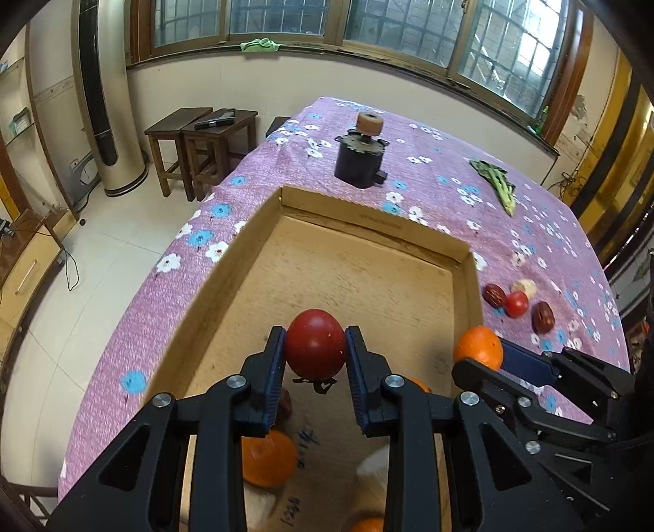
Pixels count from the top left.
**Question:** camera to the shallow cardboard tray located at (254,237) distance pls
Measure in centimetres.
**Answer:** Estimated at 21.3 cm.

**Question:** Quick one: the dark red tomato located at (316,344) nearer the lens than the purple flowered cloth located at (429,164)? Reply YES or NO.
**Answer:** YES

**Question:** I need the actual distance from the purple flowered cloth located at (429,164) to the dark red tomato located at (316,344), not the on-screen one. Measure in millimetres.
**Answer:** Somewhere around 427 mm.

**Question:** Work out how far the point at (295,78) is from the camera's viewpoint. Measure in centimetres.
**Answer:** Roughly 101.5 cm.

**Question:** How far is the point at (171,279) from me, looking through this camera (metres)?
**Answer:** Estimated at 0.190 m.

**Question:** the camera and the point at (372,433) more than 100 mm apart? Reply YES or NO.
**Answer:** NO

